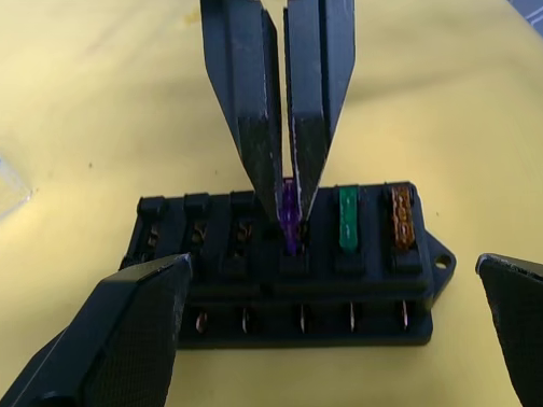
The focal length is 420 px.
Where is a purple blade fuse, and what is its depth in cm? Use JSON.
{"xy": [290, 215], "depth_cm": 12.4}
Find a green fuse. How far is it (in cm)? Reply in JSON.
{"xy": [348, 192], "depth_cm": 13.7}
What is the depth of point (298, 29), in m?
0.103
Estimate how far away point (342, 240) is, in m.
0.129
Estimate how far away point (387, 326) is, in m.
0.134
